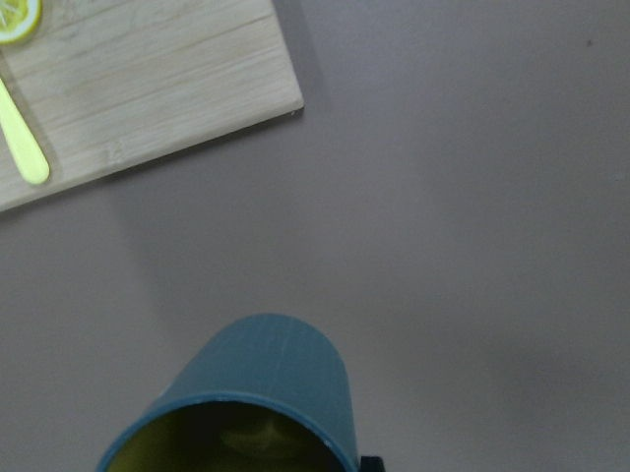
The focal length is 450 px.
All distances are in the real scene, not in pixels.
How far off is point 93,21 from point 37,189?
132mm

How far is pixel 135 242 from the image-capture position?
358mm

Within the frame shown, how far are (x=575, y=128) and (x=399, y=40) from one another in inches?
5.39

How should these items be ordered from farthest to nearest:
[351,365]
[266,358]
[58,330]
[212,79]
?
[58,330] → [351,365] → [212,79] → [266,358]

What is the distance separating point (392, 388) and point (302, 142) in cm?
19.7

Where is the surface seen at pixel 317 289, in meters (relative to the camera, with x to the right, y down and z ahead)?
(0.001, 0.042, 0.345)

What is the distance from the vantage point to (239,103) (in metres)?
0.324

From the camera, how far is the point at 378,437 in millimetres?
347

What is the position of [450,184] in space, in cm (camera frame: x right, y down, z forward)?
(9.6, -3.6, 32.7)

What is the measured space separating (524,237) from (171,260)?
26.4 cm

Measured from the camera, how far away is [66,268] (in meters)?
0.367

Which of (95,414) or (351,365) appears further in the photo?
(95,414)

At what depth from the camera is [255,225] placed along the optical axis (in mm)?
346

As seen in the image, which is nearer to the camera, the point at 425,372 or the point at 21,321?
the point at 425,372

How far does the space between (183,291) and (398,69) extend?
9.15 inches

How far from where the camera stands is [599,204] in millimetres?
317

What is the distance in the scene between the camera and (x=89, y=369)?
371 millimetres

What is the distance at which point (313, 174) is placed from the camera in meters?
0.338

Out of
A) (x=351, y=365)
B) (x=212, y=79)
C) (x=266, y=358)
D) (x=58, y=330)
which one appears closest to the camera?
(x=266, y=358)

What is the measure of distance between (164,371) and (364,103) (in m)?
0.259

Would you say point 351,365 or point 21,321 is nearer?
point 351,365

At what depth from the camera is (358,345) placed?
344 mm

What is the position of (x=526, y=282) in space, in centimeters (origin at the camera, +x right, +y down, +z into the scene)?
(15.1, 3.5, 32.7)
